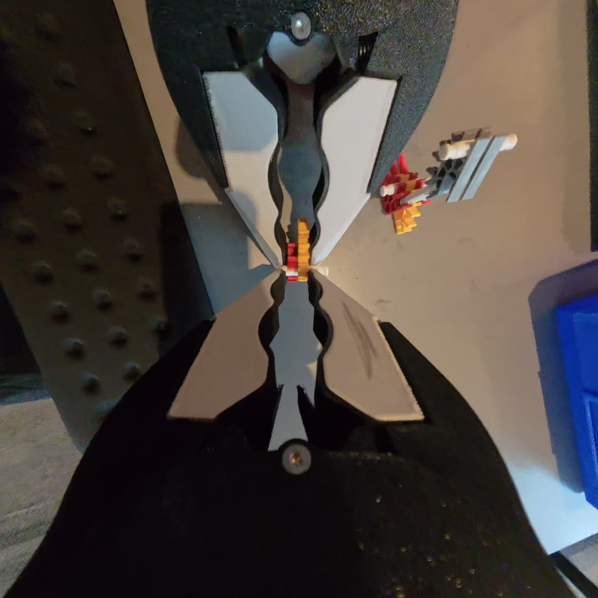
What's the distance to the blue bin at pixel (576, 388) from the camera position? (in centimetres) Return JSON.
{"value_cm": 19.7}
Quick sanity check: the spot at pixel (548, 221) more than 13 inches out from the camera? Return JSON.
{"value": false}
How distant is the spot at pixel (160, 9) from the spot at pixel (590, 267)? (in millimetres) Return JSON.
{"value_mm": 316}
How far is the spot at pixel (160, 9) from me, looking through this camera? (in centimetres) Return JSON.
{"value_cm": 7.4}
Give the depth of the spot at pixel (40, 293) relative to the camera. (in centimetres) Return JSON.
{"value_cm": 13.4}
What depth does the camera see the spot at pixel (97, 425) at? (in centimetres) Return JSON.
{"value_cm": 14.7}
